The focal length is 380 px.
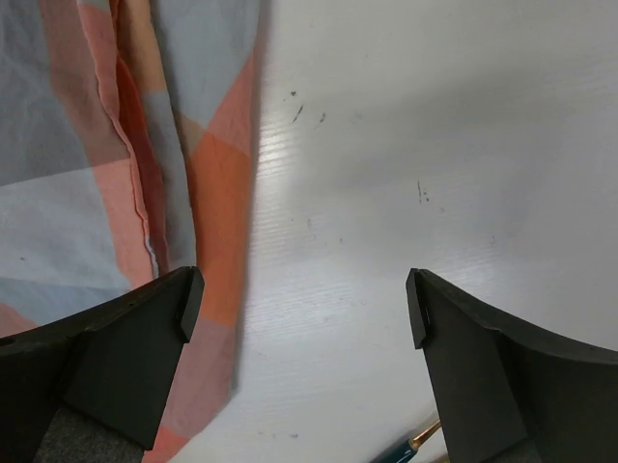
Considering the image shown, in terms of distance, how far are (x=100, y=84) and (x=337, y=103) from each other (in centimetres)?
11.7

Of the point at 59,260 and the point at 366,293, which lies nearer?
the point at 59,260

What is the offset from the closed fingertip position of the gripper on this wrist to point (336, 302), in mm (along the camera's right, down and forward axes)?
(18, 30, 104)

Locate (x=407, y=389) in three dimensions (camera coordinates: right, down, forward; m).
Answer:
(0.065, 0.115, 0.270)

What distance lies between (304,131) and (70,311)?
21.1cm

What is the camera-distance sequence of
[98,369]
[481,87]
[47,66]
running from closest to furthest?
[98,369], [47,66], [481,87]

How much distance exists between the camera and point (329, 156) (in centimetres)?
22.2

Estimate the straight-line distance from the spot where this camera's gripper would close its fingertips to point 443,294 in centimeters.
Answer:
5.6

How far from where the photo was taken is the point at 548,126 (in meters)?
0.207

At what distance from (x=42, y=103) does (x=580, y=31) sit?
0.270 meters

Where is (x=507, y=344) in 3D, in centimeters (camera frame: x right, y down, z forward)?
(3.9, 2.4, 7.7)

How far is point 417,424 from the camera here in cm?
28.0

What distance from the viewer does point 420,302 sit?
139 mm

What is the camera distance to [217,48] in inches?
7.56

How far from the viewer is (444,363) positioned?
0.113 meters

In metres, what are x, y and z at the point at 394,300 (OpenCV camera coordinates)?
(0.050, 0.047, 0.249)

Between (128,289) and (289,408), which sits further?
(289,408)

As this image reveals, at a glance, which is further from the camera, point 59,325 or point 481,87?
point 481,87

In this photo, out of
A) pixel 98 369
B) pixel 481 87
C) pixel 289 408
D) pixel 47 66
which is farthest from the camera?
pixel 289 408

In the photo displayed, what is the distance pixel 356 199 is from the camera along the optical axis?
0.229 metres

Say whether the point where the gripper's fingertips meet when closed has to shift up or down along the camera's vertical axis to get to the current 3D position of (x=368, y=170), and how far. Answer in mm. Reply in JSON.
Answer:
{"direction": "up", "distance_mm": 53}

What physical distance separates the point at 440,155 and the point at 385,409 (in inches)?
7.35

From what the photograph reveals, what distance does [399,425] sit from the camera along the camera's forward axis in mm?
281

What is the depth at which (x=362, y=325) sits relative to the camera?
257mm

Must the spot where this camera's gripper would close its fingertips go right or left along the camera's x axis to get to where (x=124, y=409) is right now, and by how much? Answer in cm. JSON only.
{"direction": "left", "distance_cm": 4.4}

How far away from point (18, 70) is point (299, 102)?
0.444 feet

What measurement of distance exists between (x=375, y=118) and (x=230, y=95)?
80 millimetres
